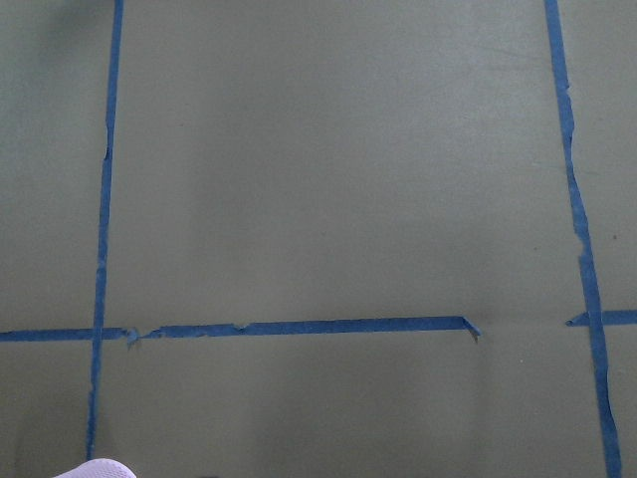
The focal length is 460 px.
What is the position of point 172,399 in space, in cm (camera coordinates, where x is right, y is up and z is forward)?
(-12.0, -13.3, 37.7)

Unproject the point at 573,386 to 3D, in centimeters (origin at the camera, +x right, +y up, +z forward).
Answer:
(17.8, -10.5, 32.1)

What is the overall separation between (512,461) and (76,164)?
44.7cm

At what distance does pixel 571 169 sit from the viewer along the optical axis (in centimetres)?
34.9

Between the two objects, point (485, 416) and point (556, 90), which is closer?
point (485, 416)

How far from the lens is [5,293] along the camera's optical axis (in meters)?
0.428

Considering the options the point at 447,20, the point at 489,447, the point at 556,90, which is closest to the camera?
the point at 489,447

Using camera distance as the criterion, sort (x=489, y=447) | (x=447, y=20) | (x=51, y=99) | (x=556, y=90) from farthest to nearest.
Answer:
(x=51, y=99)
(x=447, y=20)
(x=556, y=90)
(x=489, y=447)

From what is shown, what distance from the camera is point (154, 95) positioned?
43.7 centimetres

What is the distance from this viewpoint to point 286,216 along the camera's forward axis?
1.271ft

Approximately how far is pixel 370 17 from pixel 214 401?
0.353 metres

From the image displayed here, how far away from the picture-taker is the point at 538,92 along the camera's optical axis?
0.365m

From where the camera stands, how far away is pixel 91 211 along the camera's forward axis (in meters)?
0.426

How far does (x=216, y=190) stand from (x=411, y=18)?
22.6 centimetres

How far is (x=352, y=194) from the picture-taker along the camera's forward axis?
14.94 inches

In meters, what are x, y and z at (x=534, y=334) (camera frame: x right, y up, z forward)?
(0.156, -0.070, 0.333)

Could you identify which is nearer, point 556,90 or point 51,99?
point 556,90

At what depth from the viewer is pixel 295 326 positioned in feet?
1.208

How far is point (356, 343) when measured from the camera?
0.356 meters

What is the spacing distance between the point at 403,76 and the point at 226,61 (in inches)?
6.48

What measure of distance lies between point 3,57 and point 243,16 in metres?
0.268

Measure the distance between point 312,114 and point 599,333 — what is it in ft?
0.918

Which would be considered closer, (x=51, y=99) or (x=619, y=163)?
(x=619, y=163)
